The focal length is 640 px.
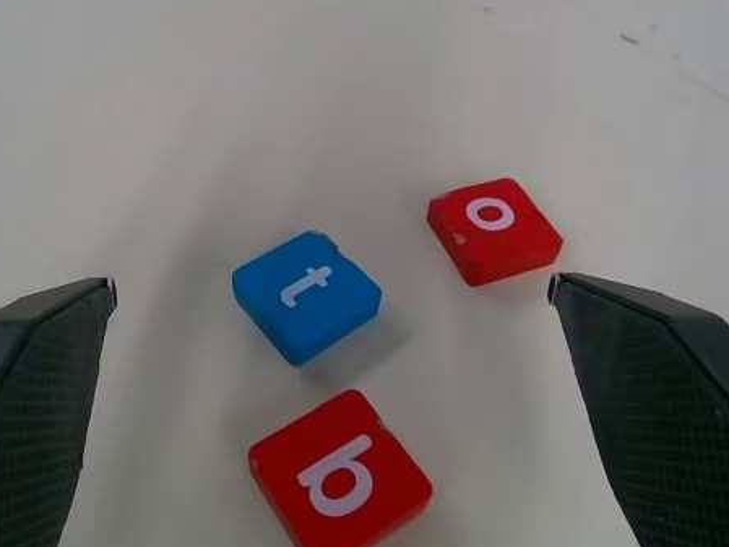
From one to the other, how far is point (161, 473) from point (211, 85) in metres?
0.15

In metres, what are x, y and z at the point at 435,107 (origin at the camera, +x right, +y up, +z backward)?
(0.026, 0.063, -0.241)

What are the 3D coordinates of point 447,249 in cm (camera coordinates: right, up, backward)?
(2.4, 0.7, -19.5)

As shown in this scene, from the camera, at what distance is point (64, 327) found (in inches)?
3.12

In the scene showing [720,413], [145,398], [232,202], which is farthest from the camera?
[232,202]

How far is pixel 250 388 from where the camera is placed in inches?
6.40

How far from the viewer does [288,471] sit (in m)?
0.14

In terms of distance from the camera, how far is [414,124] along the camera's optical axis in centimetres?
23.4

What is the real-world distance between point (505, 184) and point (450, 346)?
5.9cm

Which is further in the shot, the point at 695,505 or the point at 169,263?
the point at 169,263

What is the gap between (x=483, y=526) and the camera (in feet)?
0.48

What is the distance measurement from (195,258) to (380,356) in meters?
0.06

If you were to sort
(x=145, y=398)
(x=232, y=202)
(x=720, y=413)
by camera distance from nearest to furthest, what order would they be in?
(x=720, y=413)
(x=145, y=398)
(x=232, y=202)

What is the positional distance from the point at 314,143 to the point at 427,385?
0.10 m

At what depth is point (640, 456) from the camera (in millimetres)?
84

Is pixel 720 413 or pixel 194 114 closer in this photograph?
pixel 720 413

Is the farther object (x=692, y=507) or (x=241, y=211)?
(x=241, y=211)

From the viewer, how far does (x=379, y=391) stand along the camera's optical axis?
6.53 inches

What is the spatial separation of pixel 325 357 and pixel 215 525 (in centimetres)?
5.0

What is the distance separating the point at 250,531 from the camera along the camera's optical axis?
0.463 feet

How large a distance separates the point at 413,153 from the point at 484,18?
101 millimetres

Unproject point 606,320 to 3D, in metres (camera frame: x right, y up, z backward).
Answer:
(0.033, -0.006, -0.092)

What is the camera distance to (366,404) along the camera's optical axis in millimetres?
153
